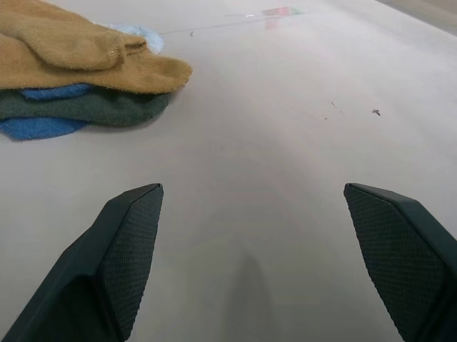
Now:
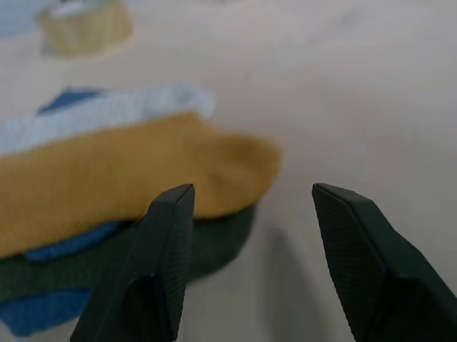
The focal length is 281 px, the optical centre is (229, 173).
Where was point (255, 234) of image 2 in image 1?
[166, 113]
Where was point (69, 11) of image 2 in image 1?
out of view
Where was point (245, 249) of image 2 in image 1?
[157, 118]
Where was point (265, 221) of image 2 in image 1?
[174, 107]
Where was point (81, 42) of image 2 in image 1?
out of view
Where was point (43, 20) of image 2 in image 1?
out of view
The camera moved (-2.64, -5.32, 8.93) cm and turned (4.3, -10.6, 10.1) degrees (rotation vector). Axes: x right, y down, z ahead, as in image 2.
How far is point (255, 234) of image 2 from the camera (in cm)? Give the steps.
Match in image 1: (166, 113)
Lens distortion: small
Corrected for the turn = (166, 113) rotated by (-4.3, 10.6, -10.1) degrees = (212, 143)
Parallax in y = 143 - 234 = -91 px
Pixels from centre = 143 - 173 = -30 px
Depth = (focal length * move down - pixels from centre * move ahead) / parallax = (281 * (-5.32) - (-30) * 8.93) / (-91) = (-1494.92 - (-267.9)) / (-91) = -1227.02 / (-91) = 13.5 cm
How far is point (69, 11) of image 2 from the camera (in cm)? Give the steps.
Match in image 1: out of view, so can't triangulate
Depth: about 37.8 cm
